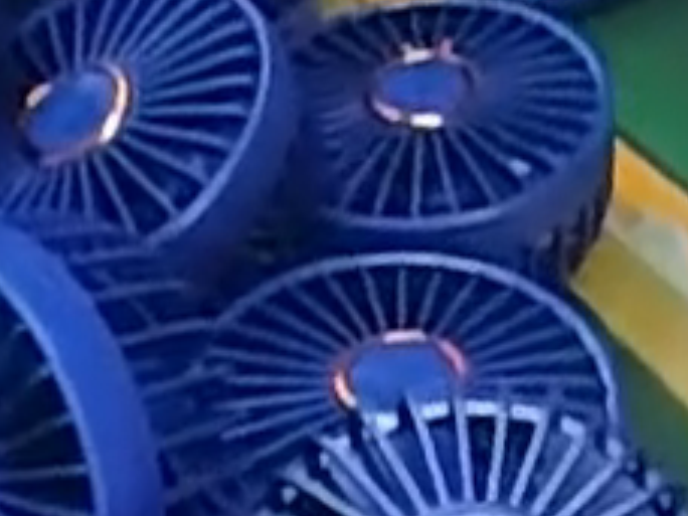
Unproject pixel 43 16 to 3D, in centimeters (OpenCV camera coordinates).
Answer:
(-6.7, -5.5, 48.3)

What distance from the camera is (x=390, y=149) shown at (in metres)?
0.48

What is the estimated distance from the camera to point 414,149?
482 millimetres

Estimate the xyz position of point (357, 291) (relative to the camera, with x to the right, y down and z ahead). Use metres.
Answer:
(0.003, 0.007, 0.450)

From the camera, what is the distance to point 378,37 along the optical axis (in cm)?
51.5

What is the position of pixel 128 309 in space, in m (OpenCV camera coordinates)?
(-0.043, 0.010, 0.425)

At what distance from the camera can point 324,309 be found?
442mm

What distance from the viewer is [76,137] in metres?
0.44

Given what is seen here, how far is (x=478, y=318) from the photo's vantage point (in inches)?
17.11

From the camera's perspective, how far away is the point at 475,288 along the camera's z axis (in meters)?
0.44

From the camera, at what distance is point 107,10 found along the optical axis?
47.6 centimetres

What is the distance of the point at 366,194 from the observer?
1.559 ft
